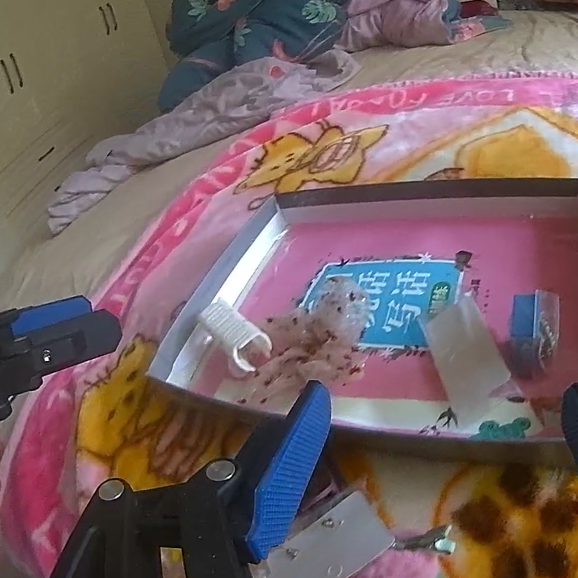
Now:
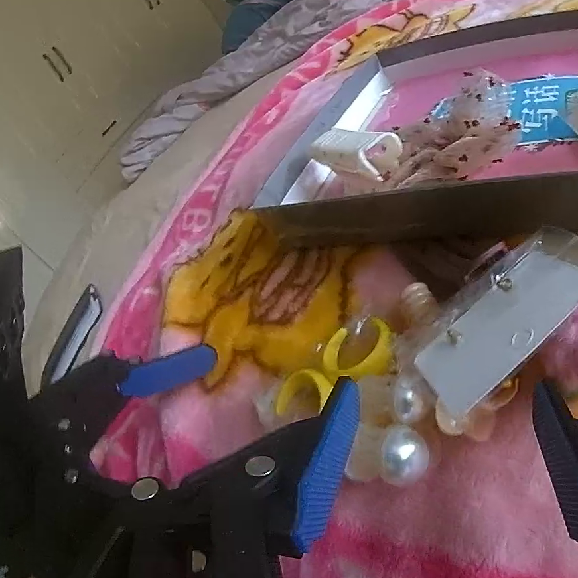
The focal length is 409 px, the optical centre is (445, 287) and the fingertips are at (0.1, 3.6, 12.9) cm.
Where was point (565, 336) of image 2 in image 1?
[366, 574]
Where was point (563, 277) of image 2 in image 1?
[371, 529]
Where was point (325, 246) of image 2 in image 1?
[209, 414]
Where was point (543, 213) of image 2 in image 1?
[376, 445]
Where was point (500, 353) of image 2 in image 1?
[320, 576]
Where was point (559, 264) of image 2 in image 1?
[371, 515]
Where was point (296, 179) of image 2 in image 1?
[188, 339]
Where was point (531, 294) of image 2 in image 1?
[343, 539]
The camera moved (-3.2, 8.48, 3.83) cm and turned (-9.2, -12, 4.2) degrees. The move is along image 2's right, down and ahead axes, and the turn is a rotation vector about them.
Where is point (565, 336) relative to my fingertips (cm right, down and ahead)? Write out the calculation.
In image 1: (366, 574)
Lens distortion: too large to triangulate
Depth ≈ 12.5 cm
Right of the camera = (x - centre x) * depth / focal length = (565 - 445) * 12.5 / 409 = 3.7 cm
Down from the camera = (y - centre y) * depth / focal length = (336 - 287) * 12.5 / 409 = 1.5 cm
From the fingertips = (right, down, depth) - fingertips = (3.7, 1.5, 12.5) - (0.1, 3.6, 12.9) = (3.6, -2.1, -0.4) cm
Between the fingers? no
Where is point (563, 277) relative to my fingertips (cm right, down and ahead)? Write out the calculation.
In image 1: (371, 529)
Lens distortion: too large to triangulate
Depth ≈ 13.1 cm
Right of the camera = (x - centre x) * depth / focal length = (563 - 445) * 13.1 / 409 = 3.8 cm
Down from the camera = (y - centre y) * depth / focal length = (277 - 287) * 13.1 / 409 = -0.3 cm
From the fingertips = (right, down, depth) - fingertips = (3.8, -0.3, 13.1) - (0.1, 3.6, 12.9) = (3.7, -3.9, 0.2) cm
Between the fingers? no
